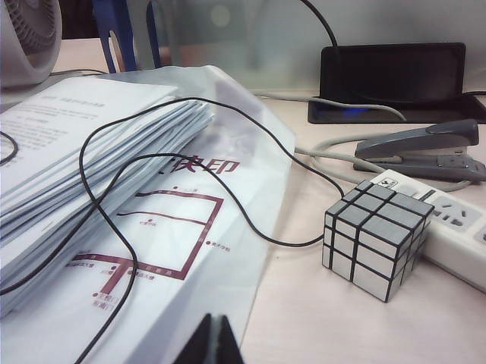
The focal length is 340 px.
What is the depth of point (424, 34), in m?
0.567
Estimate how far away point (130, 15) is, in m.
0.475
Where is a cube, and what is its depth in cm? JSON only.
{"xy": [375, 227], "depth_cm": 23.9}
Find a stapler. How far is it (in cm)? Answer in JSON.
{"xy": [430, 152], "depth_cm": 37.1}
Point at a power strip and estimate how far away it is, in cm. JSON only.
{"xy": [456, 240], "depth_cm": 25.5}
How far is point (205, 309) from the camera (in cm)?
24.8
